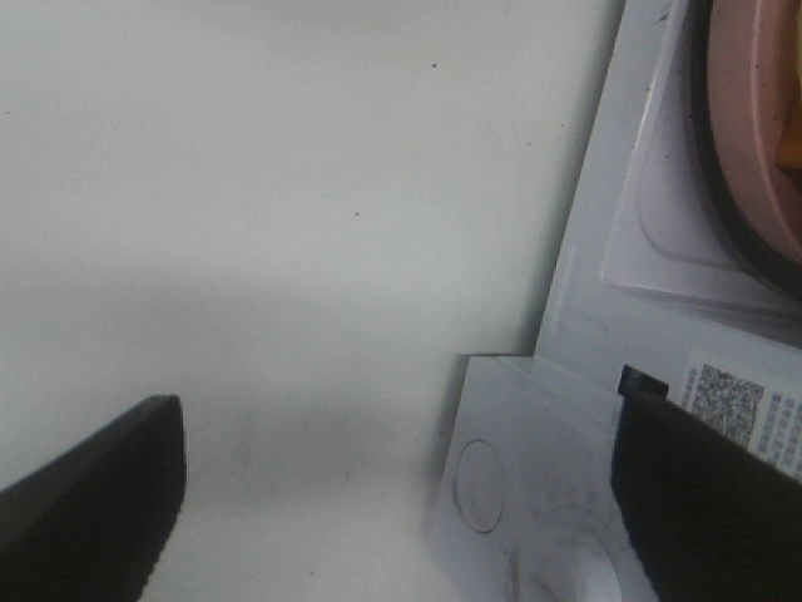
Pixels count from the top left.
The off-center distance of the dial @ x=550, y=571 from the gripper centerline is 1.9 inches right.
Counting only the direction the gripper points, the dial @ x=550, y=571 is ahead of the jaw tips by 2.1 inches.
In end-effector coordinates, the vertical delta from the gripper's pointing axis to the dial @ x=550, y=571 is 3.4 inches down.
